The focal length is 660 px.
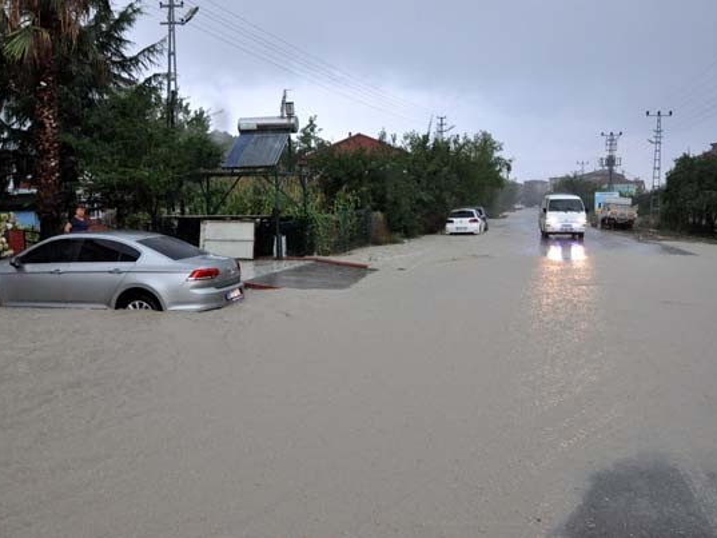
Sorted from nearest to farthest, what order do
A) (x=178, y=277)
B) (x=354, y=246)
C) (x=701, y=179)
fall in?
(x=178, y=277) → (x=354, y=246) → (x=701, y=179)

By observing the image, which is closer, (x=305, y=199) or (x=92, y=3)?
(x=92, y=3)

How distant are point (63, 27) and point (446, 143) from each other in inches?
1320

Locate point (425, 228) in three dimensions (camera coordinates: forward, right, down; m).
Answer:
(37.84, 3.84, -2.31)

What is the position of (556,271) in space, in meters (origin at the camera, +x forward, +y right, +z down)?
(16.20, 4.86, 0.07)

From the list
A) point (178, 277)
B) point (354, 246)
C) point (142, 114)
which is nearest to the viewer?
point (178, 277)

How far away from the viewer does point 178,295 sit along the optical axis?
28.8 feet

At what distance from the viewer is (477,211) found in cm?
4030

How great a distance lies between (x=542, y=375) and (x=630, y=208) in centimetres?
4270

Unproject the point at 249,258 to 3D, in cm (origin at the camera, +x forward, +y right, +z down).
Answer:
(1780, -298, -29)

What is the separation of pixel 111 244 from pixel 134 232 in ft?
1.82

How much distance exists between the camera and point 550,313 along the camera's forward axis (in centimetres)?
1014

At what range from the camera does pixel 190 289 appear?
8841mm

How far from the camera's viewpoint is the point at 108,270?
901 centimetres

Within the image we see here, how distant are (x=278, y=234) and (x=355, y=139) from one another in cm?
4641

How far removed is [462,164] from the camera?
51.7 m

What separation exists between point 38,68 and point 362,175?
49.9 feet

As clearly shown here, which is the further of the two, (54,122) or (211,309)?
(54,122)

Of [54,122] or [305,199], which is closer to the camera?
[54,122]

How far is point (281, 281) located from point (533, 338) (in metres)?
6.61

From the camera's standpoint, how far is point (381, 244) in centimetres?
2714

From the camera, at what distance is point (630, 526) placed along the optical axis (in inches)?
139

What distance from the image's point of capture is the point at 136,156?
15.4m
